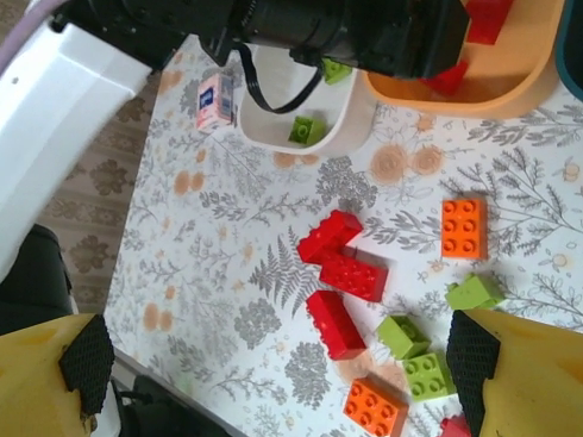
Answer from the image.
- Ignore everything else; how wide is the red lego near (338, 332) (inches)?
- 1.3 in
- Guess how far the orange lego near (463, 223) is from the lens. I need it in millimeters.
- 378 mm
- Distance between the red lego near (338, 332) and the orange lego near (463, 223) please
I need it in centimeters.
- 14.9 cm
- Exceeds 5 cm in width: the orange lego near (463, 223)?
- no
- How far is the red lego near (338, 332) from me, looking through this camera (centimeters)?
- 42.1 cm
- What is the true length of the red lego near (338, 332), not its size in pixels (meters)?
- 0.066 m
